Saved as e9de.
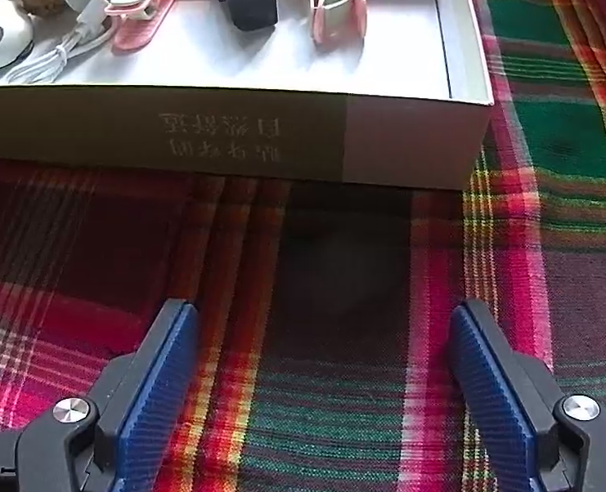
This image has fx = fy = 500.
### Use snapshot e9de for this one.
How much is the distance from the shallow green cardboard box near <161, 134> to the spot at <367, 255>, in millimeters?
That's roughly 68 millimeters.

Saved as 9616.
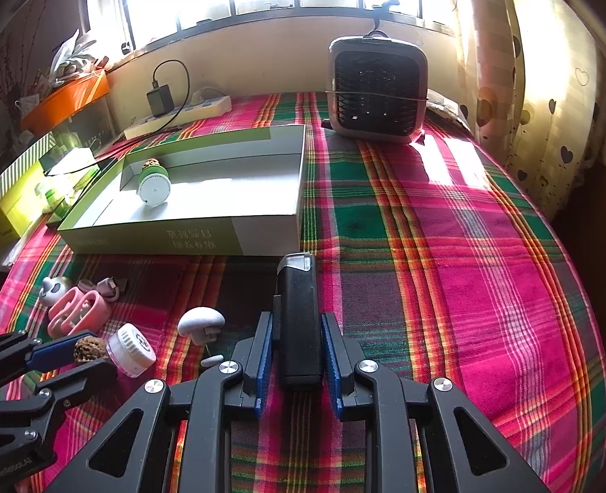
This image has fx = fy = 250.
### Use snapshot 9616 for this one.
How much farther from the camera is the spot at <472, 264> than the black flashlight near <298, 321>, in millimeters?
Around 46 millimeters, I think.

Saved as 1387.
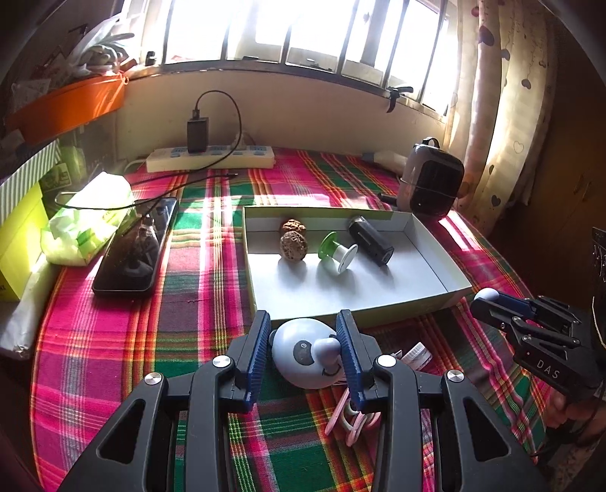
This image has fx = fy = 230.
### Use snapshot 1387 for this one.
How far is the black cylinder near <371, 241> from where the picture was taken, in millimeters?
Around 264 millimeters.

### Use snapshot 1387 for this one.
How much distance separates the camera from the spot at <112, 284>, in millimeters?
About 168 millimeters from the camera.

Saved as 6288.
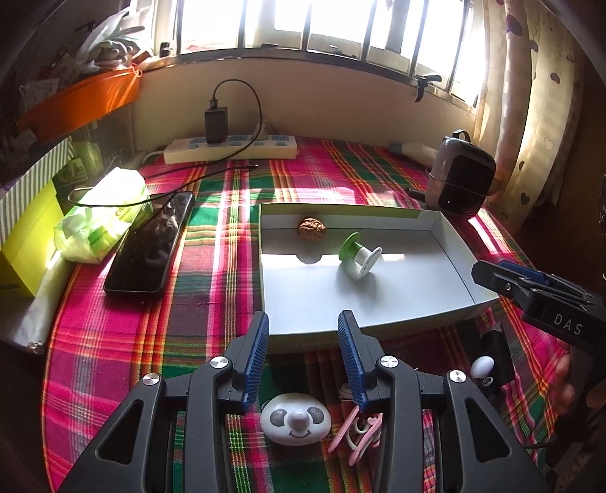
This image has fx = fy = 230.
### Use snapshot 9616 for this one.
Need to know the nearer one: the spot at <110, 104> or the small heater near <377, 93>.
Going with the small heater near <377, 93>.

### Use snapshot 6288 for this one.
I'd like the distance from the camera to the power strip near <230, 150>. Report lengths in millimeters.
About 377 millimeters from the camera.

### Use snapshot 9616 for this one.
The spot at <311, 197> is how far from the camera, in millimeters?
It's roughly 206 millimeters from the lens.

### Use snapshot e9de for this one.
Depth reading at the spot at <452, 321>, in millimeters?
Estimated at 118 millimeters.

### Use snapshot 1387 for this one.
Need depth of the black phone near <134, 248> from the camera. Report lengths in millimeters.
Estimated at 213 millimeters.

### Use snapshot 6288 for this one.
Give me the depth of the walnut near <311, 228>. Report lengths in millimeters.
Roughly 236 millimeters.

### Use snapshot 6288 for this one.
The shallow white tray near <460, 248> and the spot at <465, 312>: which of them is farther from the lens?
The shallow white tray near <460, 248> is deeper.

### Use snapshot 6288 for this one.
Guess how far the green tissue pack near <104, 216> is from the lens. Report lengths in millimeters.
The green tissue pack near <104, 216> sits about 192 millimeters away.

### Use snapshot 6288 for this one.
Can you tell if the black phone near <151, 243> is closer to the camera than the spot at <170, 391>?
No.

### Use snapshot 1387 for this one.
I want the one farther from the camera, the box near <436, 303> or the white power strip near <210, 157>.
That's the white power strip.

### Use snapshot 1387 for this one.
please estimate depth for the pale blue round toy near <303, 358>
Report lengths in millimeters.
Maybe 106 millimeters.

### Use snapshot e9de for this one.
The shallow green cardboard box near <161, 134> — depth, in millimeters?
Roughly 137 millimeters.

